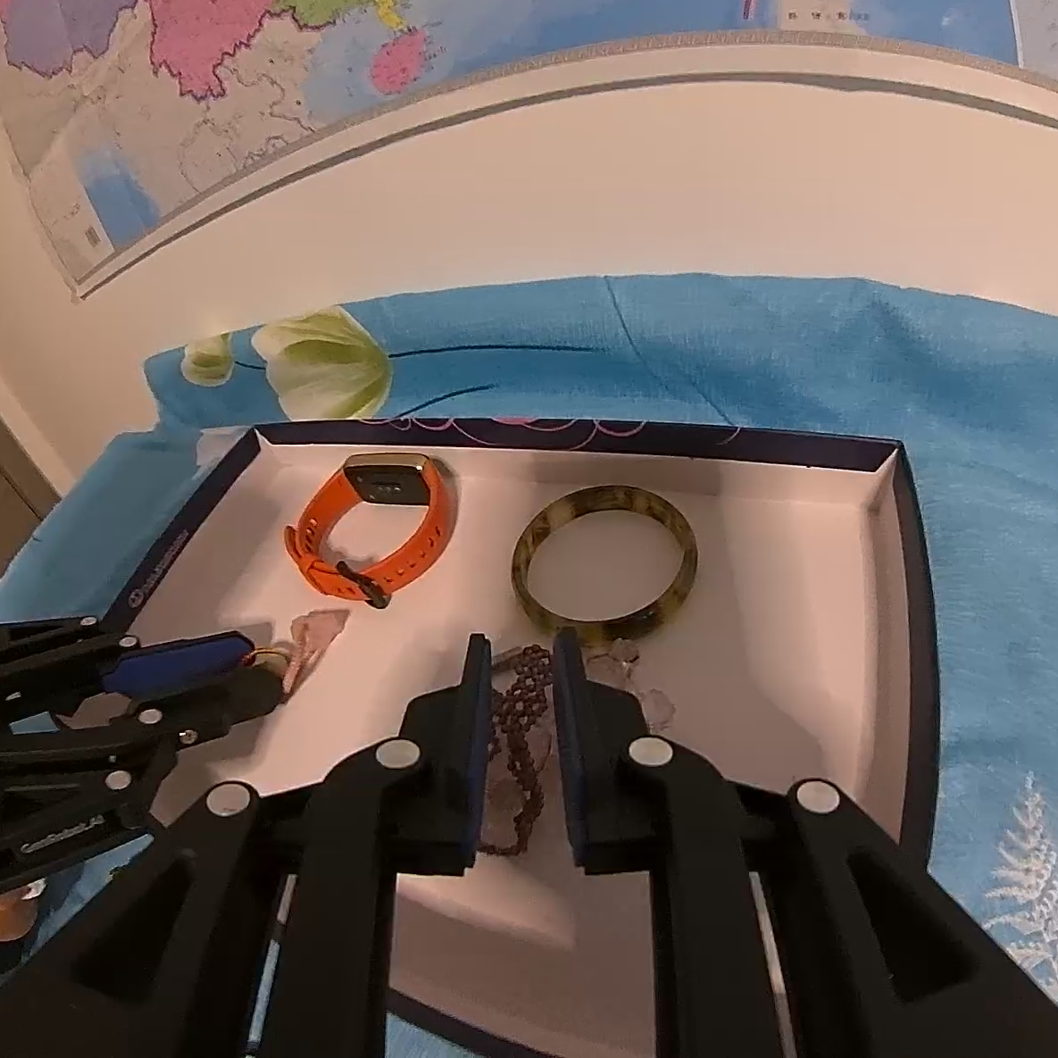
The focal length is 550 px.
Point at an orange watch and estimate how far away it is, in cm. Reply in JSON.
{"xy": [387, 479], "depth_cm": 22.1}
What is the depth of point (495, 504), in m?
0.214
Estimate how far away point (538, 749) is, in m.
0.133
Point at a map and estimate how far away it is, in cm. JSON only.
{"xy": [129, 125], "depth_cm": 25.0}
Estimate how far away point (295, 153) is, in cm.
24.6
